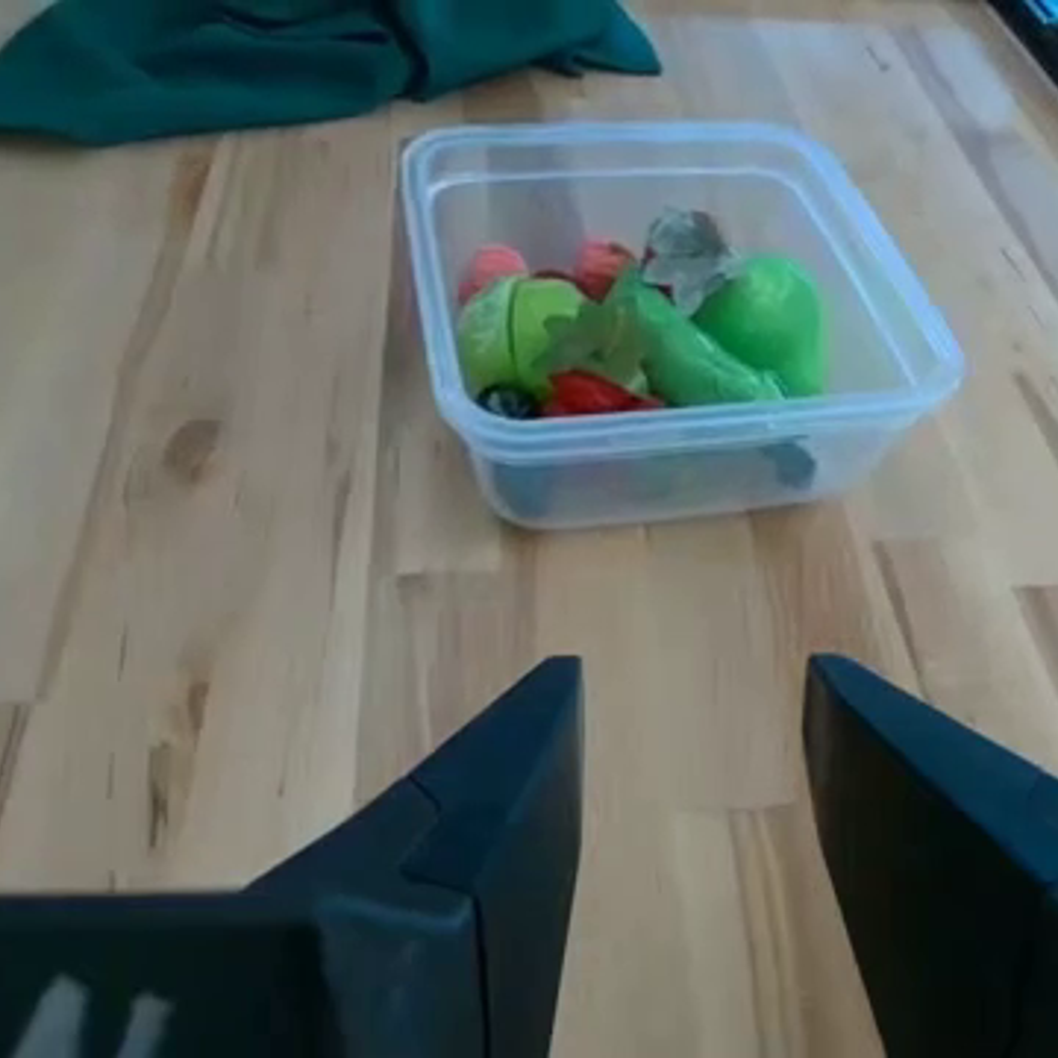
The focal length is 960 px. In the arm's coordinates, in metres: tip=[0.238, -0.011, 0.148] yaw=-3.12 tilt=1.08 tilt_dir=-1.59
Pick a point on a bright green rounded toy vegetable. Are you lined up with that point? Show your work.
Bright green rounded toy vegetable: at (759, 312)
Going straight down, the gripper lands at: (602, 1042)
Gap right in the picture ≈ 0.050 m
Gap up in the picture ≈ 0.233 m
Picture right, in the arm's axes = (cos(yaw), sin(yaw)) = (cos(-3.12), sin(-3.12)) = (-1.000, -0.022)
Picture up, in the arm's axes = (-sin(yaw), cos(yaw)) = (0.022, -1.000)
Move = gap right × picture right + gap up × picture up = 0.050 × (-1.000, -0.022) + 0.233 × (0.022, -1.000) = (-0.045, -0.234) m
New position = tip + move = (0.238, -0.011) + (-0.045, -0.234) = (0.193, -0.245) m
Length of the move = √((-0.045)² + (-0.234)²) = 0.238 m
Lined up (within 0.02 m)? 0.238 ≥ 0.02, so no
